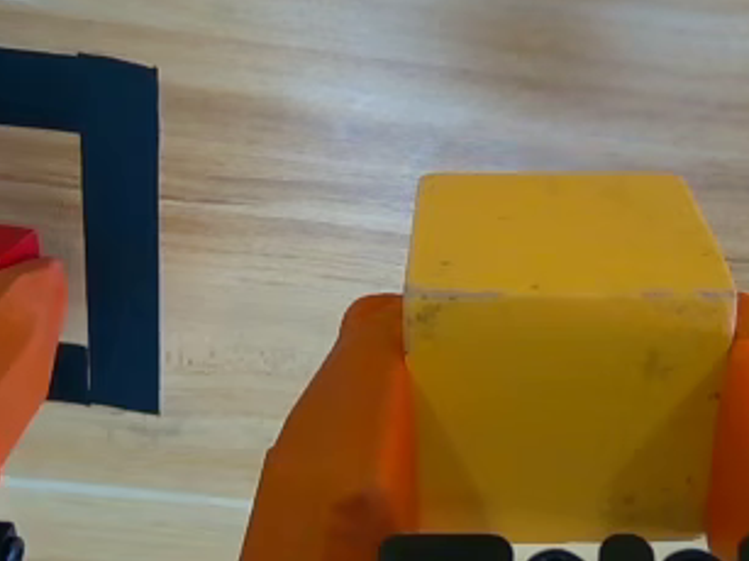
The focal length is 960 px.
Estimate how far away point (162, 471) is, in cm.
28.7
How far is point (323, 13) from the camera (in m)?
0.234
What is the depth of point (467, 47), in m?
0.238
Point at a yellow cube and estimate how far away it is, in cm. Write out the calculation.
Pixel: (569, 301)
Endpoints: (408, 357), (725, 357)
Size in the image = 725 - 408 = 317 px
Real size ≈ 4.1 cm
Distance = focal length · real size / size in the image = 960 · 4.1 / 317 = 12.4 cm
